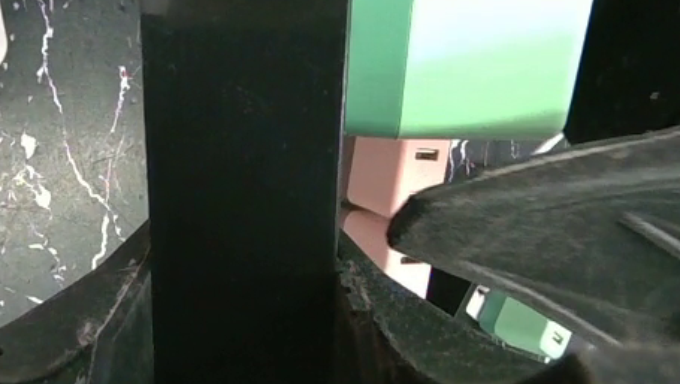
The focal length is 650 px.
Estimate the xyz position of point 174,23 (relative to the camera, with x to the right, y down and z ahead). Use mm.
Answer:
(-24, -24, 89)

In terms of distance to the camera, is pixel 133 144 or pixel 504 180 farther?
pixel 133 144

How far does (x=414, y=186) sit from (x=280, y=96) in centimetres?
18.0

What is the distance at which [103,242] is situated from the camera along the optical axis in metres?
0.26

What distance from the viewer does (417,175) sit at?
27.1cm

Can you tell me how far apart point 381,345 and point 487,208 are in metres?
0.03

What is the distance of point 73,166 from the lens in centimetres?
24.4

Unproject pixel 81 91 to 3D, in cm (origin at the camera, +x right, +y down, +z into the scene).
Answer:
(-10.0, -3.9, 23.9)

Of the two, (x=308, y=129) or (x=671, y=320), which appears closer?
(x=308, y=129)

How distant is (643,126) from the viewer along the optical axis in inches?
6.70

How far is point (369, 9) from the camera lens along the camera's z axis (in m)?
0.11

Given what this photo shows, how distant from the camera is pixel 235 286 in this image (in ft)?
0.35

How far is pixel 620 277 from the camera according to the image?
0.12m

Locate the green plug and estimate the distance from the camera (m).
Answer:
(471,23), 0.114 m

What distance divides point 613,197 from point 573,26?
0.03 m

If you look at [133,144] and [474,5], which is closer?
[474,5]

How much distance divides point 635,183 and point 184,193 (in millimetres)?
69

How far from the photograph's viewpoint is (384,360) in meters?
0.08

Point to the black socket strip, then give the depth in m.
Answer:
(238, 82), 0.094 m
